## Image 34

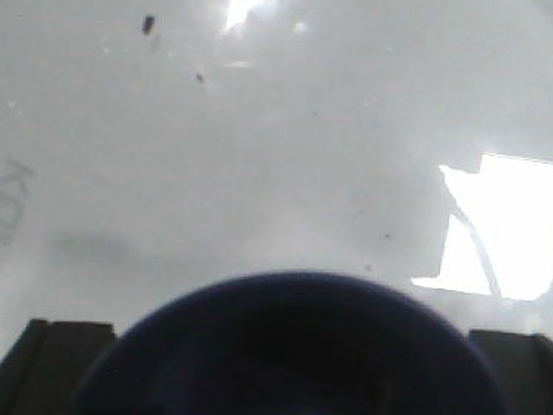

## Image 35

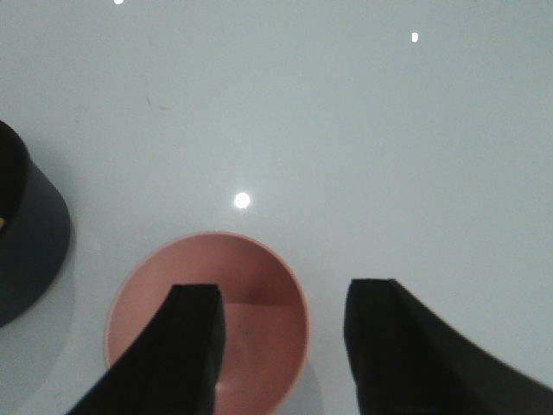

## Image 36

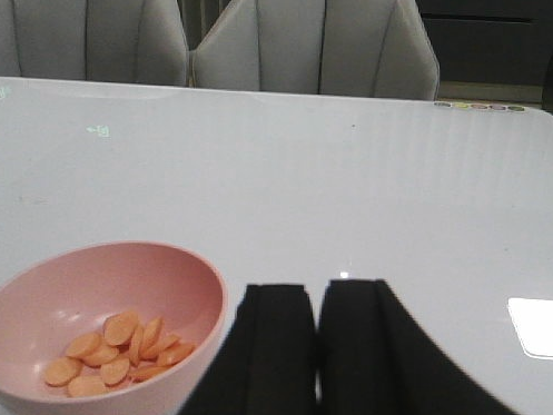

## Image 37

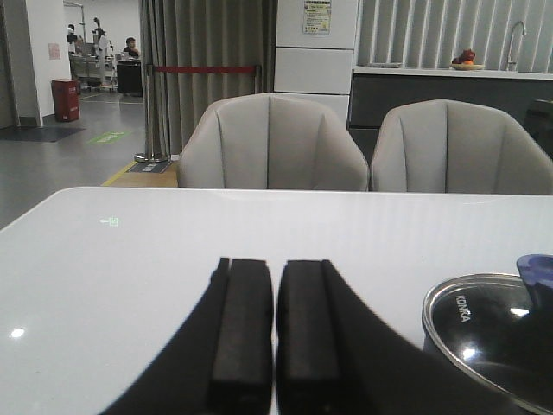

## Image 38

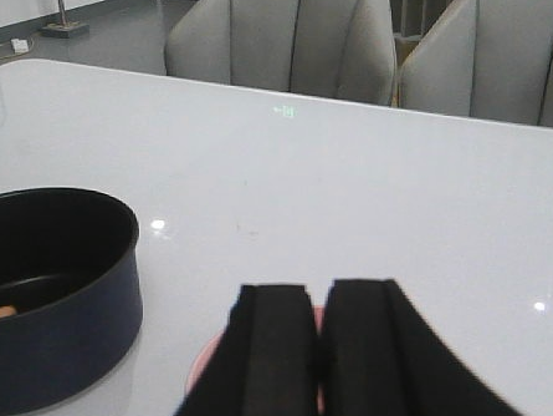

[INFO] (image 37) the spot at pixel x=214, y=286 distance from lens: 0.101 metres
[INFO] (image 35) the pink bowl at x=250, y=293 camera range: 0.334 metres
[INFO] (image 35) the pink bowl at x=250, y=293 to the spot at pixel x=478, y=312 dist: 0.178 metres
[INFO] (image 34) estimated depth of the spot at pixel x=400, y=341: 0.095 metres
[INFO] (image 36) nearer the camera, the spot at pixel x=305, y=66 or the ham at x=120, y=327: the ham at x=120, y=327
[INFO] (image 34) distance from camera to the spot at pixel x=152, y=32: 0.134 metres
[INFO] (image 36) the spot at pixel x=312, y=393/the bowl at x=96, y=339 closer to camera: the spot at pixel x=312, y=393
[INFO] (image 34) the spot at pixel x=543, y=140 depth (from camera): 0.145 metres
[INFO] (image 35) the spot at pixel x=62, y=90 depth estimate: 0.468 metres
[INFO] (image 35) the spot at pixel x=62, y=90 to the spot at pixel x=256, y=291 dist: 0.319 metres
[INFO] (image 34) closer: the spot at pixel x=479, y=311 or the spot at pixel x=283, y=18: the spot at pixel x=283, y=18
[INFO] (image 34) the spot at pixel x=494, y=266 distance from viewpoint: 0.154 metres
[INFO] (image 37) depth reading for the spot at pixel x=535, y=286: 0.284 metres
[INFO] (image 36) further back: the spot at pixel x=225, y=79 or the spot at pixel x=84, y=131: the spot at pixel x=225, y=79
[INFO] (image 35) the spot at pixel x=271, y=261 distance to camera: 0.322 metres
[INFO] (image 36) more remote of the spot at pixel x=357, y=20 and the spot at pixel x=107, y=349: the spot at pixel x=357, y=20
